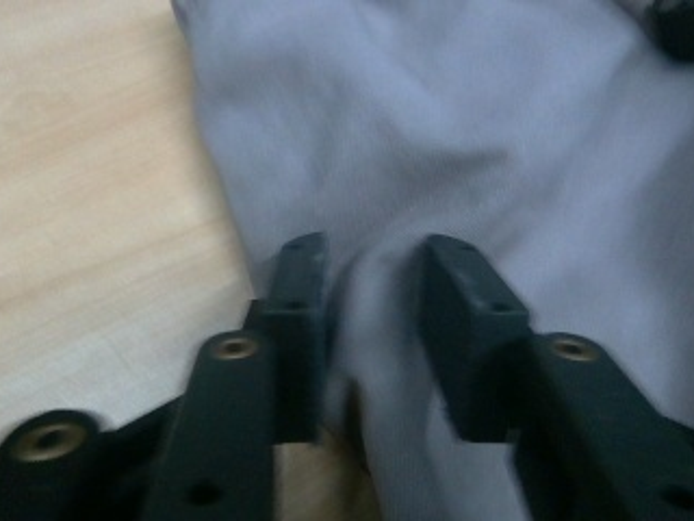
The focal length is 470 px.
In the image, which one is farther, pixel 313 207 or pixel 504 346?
pixel 313 207

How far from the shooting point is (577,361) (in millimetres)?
66

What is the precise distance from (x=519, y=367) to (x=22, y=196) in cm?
13.0

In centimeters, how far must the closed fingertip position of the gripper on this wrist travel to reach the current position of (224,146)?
5.3

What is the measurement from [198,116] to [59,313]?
6.2 cm

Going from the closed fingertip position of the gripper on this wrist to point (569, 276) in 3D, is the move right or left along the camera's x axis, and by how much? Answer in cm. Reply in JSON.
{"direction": "right", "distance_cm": 4.3}

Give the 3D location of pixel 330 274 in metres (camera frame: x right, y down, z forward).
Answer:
(-0.004, 0.003, 0.104)

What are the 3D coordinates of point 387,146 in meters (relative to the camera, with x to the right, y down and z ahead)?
(0.010, -0.028, 0.117)

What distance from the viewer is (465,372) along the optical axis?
0.08 m

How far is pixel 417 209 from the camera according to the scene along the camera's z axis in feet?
0.37

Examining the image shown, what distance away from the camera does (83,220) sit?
4.80 inches

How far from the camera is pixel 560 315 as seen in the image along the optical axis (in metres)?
0.10

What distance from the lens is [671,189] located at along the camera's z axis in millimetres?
121

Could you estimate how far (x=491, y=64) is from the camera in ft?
0.48

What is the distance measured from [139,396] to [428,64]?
0.395 ft

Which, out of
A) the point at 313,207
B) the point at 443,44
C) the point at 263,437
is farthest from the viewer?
the point at 443,44

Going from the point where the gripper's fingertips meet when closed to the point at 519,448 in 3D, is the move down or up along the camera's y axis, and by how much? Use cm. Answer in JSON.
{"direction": "down", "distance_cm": 2.0}

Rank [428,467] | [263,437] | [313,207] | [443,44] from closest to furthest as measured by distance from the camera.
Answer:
[263,437], [428,467], [313,207], [443,44]

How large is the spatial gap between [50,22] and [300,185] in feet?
0.40

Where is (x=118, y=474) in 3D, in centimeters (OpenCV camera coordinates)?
(-3.0, 2.8, 6.0)

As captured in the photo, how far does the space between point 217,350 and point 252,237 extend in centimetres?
4.5

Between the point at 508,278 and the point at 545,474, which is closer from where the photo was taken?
the point at 545,474

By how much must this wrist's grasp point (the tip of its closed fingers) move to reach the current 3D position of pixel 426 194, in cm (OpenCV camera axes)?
(1.3, -2.3, 0.0)

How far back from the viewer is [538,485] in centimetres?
6.4

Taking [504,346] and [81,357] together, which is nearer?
[504,346]

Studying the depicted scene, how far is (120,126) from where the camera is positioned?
5.43 inches

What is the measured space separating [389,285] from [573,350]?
4.0 cm
